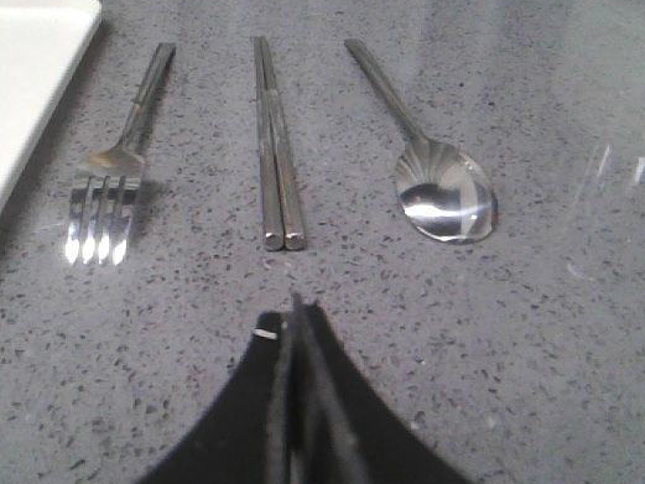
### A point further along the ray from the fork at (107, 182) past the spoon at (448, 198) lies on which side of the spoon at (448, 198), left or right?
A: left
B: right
B: right

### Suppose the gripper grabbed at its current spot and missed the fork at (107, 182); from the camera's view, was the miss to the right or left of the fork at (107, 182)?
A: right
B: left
A: right

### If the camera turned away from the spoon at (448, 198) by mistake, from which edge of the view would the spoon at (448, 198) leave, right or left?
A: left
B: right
B: right

